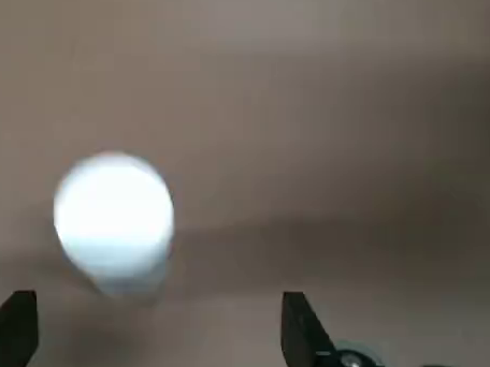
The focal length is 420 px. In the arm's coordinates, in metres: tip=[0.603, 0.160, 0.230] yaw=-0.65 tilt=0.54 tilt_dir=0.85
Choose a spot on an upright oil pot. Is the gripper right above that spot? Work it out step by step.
Upright oil pot: pixel (113, 215)
Going straight down, the gripper lands at: (167, 323)
Offset right in the picture ~ -0.027 m
Offset up in the picture ~ 0.044 m
Picture right, in the arm's axes = (cos(yaw), sin(yaw)) = (cos(-0.65), sin(-0.65)) = (0.796, -0.605)
Picture up, in the arm's axes = (-sin(yaw), cos(yaw)) = (0.605, 0.796)
Move = offset right * picture right + offset up * picture up = -0.027 * (0.796, -0.605) + 0.044 * (0.605, 0.796) = (0.005, 0.051) m
New position = tip + move = (0.603, 0.160) + (0.005, 0.051) = (0.608, 0.211) m
Length of the move = sqrt(0.005**2 + 0.051**2) = 0.051 m
Lined up (within 0.02 m)? 0.051 >= 0.02, so no
